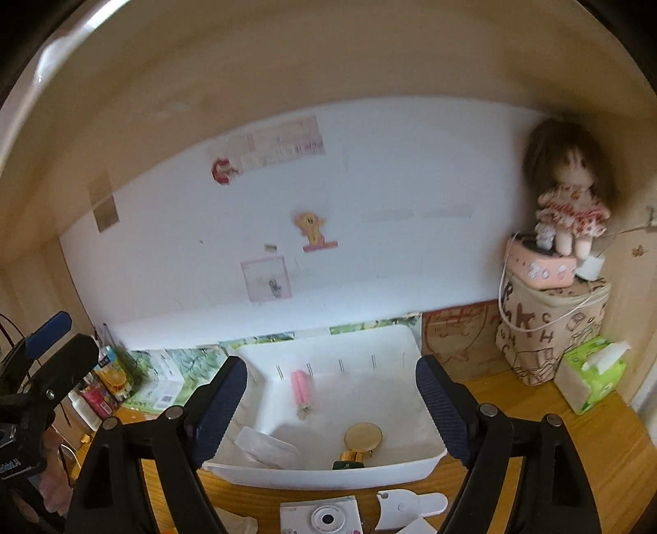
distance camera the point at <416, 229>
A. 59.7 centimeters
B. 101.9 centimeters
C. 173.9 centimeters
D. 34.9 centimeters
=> D
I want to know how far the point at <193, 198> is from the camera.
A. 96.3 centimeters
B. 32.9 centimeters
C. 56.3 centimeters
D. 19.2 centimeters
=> B
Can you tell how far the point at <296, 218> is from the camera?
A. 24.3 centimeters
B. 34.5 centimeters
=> B
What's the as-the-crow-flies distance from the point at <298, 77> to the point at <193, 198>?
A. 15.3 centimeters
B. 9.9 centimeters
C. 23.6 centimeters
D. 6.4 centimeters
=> C
